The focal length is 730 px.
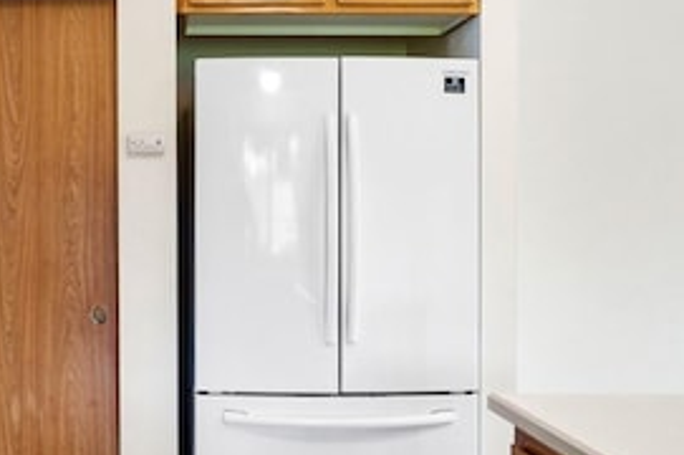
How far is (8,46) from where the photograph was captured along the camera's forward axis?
2318 millimetres

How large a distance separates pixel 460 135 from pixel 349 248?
528mm

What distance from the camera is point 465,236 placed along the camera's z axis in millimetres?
2546

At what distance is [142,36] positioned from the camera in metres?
2.37

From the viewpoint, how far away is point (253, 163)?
7.71 feet

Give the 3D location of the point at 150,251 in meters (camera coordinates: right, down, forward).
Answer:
(-0.65, 0.08, 2.39)

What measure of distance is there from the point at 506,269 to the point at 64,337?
1.51m

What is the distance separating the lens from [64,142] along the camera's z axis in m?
2.38

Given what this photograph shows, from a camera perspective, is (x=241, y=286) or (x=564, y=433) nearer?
(x=564, y=433)

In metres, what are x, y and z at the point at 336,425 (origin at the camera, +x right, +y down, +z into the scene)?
(-0.04, 0.63, 2.41)

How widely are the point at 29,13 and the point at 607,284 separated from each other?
2509 mm

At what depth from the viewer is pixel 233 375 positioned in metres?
2.37

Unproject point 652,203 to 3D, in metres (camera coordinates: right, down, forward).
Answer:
(1.20, -0.10, 3.36)

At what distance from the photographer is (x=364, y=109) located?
2.41 meters

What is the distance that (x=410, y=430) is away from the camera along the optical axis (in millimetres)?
2498

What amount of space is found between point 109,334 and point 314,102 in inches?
41.3

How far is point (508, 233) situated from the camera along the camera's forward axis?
263 centimetres

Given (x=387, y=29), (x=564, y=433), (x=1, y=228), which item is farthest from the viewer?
(x=387, y=29)

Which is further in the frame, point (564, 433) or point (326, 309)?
point (326, 309)

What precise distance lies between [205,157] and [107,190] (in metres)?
0.39

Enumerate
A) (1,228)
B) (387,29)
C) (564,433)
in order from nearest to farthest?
(564,433), (1,228), (387,29)

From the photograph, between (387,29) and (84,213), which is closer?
(84,213)

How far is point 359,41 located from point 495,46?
593mm
